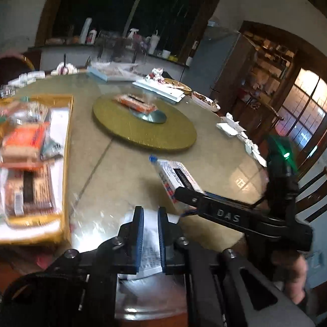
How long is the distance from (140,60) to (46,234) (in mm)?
1842

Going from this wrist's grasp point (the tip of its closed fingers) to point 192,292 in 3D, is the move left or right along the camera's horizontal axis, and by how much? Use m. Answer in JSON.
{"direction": "right", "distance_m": 0.024}

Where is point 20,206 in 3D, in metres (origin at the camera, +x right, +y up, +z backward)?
(-0.158, -0.046, -0.112)

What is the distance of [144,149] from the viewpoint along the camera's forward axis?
0.361 metres

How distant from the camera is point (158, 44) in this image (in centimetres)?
145.2

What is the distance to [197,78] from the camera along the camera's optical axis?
5.622ft

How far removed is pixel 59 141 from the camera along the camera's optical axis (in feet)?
0.757

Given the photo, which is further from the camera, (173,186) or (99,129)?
(99,129)

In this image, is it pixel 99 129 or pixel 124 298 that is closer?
pixel 124 298

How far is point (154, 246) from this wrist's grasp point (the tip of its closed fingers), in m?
0.109

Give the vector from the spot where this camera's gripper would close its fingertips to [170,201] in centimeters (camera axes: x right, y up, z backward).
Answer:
(2.4, -3.0, -15.4)

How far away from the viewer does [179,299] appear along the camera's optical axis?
156 millimetres

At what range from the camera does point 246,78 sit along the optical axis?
1722mm

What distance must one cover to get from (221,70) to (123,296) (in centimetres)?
188.8

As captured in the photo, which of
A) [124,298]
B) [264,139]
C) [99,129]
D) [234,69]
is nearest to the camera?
[124,298]

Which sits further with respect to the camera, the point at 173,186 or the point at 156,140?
the point at 156,140

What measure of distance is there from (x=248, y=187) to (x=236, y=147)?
0.756 feet

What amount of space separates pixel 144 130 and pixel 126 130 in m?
0.048

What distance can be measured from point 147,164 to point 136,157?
2.8 centimetres

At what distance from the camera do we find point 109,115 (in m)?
0.374

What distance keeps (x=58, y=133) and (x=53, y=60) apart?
4.781 feet

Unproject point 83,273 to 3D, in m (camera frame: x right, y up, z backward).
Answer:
(-0.040, -0.057, -0.057)

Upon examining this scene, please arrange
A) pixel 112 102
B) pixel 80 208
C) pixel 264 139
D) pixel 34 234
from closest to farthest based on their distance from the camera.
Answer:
pixel 34 234
pixel 80 208
pixel 112 102
pixel 264 139

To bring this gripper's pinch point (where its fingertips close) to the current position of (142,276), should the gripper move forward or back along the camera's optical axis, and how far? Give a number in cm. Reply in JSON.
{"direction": "forward", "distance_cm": 3.7}

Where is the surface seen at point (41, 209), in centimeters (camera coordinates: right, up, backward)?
(-13.4, -5.0, -12.8)

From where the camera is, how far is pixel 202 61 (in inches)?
62.76

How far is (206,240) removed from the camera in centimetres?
24.8
